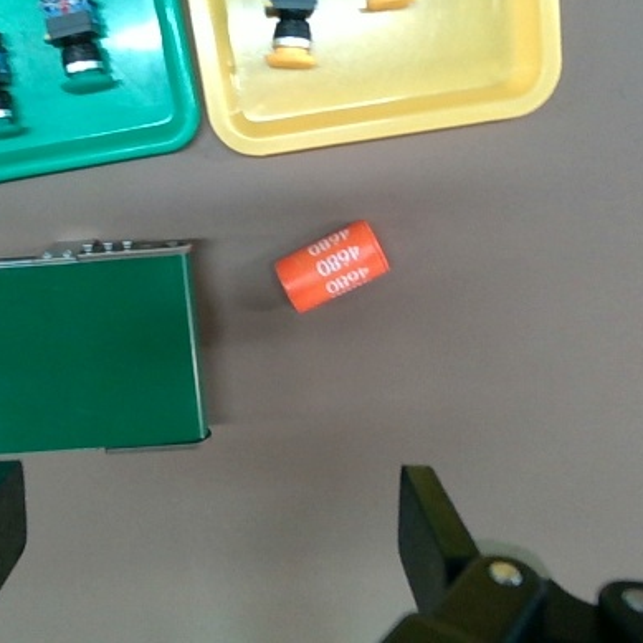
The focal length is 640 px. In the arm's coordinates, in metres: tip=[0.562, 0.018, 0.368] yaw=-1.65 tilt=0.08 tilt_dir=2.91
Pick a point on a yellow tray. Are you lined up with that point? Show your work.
Yellow tray: pixel (471, 15)
Where the gripper would land: (247, 234)
Gap right in the image ≈ 0.174 m
Gap up in the image ≈ 0.169 m
Image right, in the arm's axes = (cos(yaw), sin(yaw)) = (cos(-1.65), sin(-1.65)) = (-0.079, -0.997)
Image up, in the arm's axes = (-sin(yaw), cos(yaw)) = (0.997, -0.079)
Move = gap right · image right + gap up · image up = 0.174 · (-0.079, -0.997) + 0.169 · (0.997, -0.079) = (0.155, -0.187) m
Goal = tip + move = (0.562, 0.018) + (0.155, -0.187) = (0.717, -0.169) m
Length of the move = √(0.155² + (-0.187)²) = 0.243 m
Lined up (within 0.02 m)? 0.243 ≥ 0.02, so no
